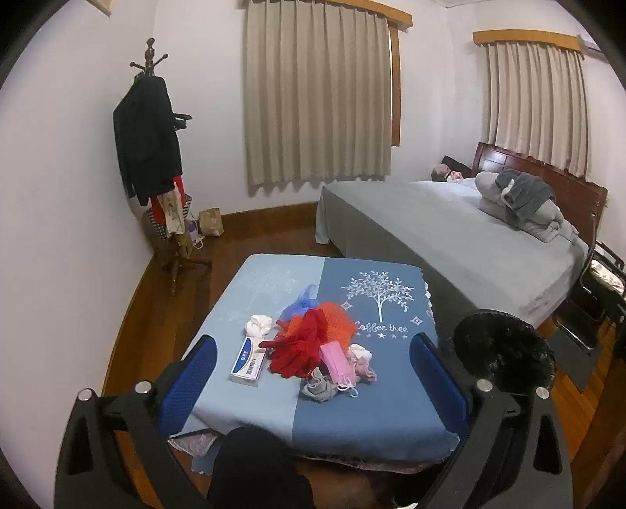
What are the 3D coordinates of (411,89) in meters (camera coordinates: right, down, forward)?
(1.172, -2.120, 2.109)

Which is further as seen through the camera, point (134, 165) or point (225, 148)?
point (225, 148)

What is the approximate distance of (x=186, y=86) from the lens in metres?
1.493

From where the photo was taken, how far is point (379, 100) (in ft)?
6.643

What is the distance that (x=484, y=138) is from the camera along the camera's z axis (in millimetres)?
2020

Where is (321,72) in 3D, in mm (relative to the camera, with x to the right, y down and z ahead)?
(76, -1871, 1747)

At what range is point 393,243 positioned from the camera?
1.158 metres

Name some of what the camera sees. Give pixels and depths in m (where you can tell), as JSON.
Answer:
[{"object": "blue bag", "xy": [300, 305]}, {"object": "pink mask", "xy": [337, 362], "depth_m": 0.409}, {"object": "crumpled tissue", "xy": [258, 325], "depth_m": 0.521}, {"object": "pinkish wad", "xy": [365, 372], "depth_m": 0.400}, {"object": "flat white box", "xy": [247, 362], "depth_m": 0.432}, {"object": "blue worktop", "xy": [219, 396], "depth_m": 0.394}]

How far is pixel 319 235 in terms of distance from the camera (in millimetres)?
2051

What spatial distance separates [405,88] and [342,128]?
105.1cm

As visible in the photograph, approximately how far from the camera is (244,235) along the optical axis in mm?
2260

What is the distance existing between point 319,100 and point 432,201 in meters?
1.417

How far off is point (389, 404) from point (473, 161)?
311.2 cm

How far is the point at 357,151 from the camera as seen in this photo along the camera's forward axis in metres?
2.259

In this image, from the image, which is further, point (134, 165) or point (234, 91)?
point (234, 91)

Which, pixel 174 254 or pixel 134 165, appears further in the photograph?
pixel 174 254

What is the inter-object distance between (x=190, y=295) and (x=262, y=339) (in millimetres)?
1220

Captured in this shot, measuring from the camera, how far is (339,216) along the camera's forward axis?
1.759 m
